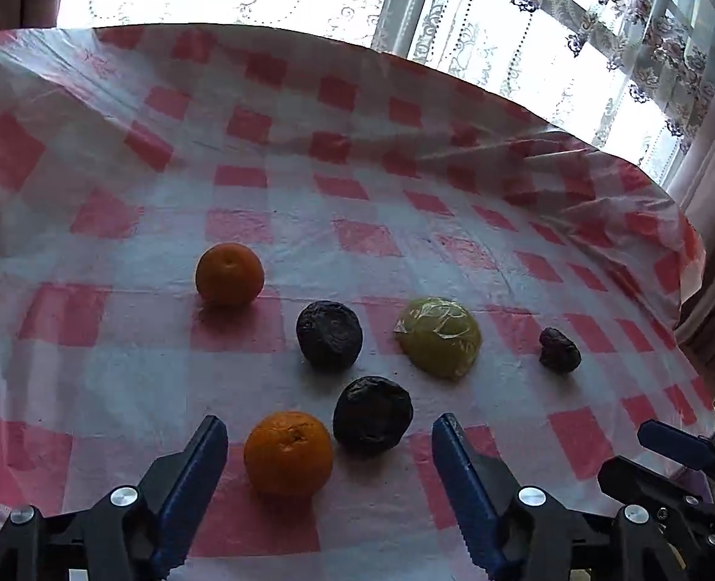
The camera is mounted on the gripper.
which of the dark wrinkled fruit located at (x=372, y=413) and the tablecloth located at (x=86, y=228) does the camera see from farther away The tablecloth.
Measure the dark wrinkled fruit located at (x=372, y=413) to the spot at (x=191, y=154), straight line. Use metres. 0.353 metres.
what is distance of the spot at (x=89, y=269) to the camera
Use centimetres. 21.4 centimetres.
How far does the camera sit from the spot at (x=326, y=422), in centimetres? 18.4 centimetres.
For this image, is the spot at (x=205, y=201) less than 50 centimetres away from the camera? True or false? True.
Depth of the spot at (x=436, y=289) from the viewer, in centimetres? 30.9 centimetres.
